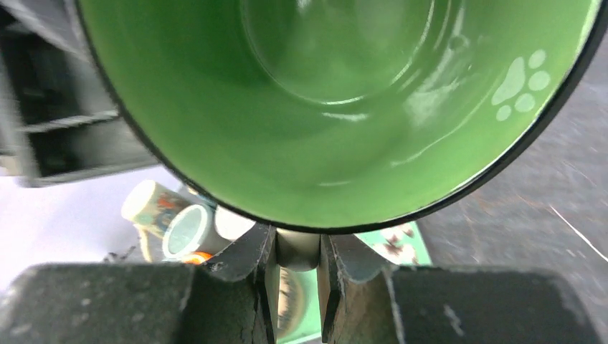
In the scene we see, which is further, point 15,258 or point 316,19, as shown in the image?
point 15,258

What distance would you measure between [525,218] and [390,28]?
0.978 ft

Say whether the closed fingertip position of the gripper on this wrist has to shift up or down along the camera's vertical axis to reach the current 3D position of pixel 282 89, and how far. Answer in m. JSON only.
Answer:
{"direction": "up", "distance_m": 0.052}

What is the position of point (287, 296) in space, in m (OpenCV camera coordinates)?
(-0.017, 0.142, 0.357)

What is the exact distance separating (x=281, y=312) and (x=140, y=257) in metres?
0.508

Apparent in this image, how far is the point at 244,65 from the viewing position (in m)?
0.118

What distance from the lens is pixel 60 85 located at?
0.134 meters

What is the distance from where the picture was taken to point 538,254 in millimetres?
296

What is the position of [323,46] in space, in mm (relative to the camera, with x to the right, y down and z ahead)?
(8, -52, 128)

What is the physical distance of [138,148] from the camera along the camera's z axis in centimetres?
12.8

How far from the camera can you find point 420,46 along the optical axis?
117mm

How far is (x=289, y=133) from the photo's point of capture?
11.5cm

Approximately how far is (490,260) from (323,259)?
0.969 feet

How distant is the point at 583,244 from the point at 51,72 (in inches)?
16.13

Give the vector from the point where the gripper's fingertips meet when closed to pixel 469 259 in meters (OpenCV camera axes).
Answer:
(0.178, 0.075, 0.176)

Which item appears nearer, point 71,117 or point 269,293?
point 269,293

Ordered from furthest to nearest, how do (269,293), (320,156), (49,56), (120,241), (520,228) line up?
(120,241)
(520,228)
(49,56)
(320,156)
(269,293)

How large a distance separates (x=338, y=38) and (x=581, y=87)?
1.312ft

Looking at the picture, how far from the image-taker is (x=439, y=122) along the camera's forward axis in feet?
0.333

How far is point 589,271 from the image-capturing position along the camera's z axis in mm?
269

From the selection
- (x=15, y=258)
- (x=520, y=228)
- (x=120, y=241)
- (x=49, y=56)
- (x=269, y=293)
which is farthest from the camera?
(x=120, y=241)

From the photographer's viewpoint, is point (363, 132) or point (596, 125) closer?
point (363, 132)

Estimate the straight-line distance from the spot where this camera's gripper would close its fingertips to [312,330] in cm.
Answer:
28.2

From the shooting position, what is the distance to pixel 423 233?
1.209ft

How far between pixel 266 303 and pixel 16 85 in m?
0.137

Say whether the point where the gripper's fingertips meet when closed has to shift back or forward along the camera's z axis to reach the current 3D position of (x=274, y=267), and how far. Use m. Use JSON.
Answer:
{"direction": "back", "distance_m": 0.051}

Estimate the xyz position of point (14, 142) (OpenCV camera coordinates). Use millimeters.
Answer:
(-121, -13, 129)
